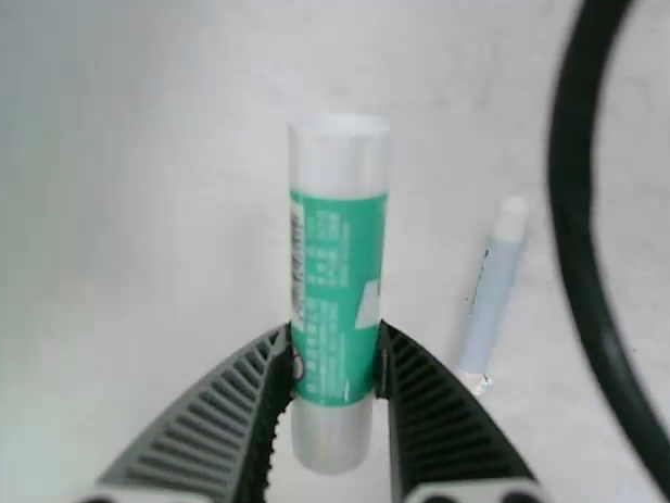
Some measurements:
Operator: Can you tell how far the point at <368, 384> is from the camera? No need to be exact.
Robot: It's about 0.12 metres away.
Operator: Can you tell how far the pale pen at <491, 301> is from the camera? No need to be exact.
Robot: It's about 0.20 metres away.
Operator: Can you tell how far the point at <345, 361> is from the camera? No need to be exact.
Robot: It's about 0.12 metres away.
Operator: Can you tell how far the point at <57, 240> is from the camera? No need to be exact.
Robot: It's about 0.23 metres away.
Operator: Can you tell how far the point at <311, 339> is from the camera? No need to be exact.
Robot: It's about 0.12 metres away.
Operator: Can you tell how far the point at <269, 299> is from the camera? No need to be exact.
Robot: It's about 0.22 metres away.
